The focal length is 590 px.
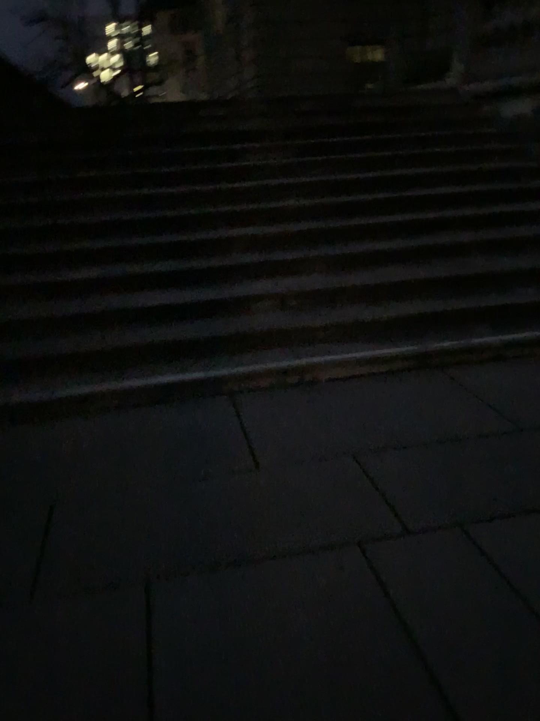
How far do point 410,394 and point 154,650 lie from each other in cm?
209

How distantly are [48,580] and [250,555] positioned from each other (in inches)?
26.5

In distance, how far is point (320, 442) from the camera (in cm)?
283

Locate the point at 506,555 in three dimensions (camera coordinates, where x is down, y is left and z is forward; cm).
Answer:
(69, -81, 203)

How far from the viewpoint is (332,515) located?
226cm

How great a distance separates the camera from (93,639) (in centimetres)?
172

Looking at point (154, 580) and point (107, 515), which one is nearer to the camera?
point (154, 580)

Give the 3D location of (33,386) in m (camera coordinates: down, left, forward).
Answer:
(0.19, 1.32, 3.34)

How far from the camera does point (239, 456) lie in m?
2.71

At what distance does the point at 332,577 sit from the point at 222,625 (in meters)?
0.40

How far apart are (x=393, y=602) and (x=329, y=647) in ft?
0.89

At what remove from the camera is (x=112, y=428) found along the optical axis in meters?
3.04

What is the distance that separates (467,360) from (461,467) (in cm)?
133

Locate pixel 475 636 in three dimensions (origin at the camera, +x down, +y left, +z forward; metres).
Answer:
(0.81, -0.59, 1.70)

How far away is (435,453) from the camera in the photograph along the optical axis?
268 cm

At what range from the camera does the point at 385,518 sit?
2234 millimetres

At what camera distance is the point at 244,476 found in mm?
2545

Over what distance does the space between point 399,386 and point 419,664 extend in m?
2.00

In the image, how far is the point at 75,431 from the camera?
302cm
